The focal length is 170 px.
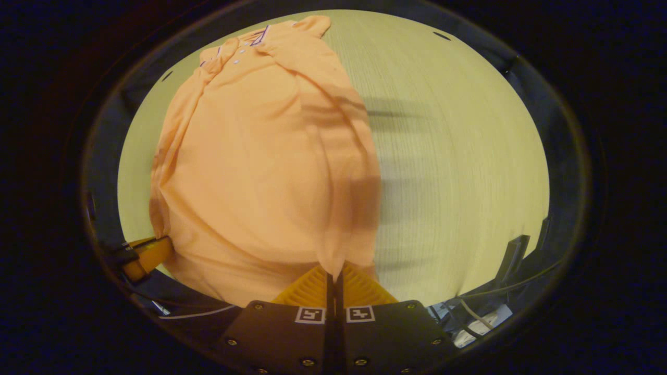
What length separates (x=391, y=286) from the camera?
12.7 cm

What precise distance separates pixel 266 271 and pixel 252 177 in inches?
3.93

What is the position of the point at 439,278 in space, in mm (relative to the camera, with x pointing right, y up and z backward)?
(107, -100, -123)

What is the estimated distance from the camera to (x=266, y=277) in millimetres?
134

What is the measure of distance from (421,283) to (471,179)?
0.13 meters

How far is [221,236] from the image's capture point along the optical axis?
13.1cm

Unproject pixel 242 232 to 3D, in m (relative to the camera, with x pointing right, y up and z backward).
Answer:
(-0.083, -0.042, -0.130)

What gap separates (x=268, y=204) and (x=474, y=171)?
0.20 metres

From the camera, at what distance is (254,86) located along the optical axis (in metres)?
0.13

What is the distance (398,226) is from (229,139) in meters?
0.18

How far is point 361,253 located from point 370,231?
0.90 inches

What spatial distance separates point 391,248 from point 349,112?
0.439 feet

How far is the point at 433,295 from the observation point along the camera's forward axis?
124 mm

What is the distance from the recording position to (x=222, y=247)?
13.2cm

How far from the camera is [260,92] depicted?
0.422ft

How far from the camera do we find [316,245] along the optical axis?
129 millimetres

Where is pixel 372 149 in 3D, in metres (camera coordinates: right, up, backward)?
(0.030, 0.038, -0.125)

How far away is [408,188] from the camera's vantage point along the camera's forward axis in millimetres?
128
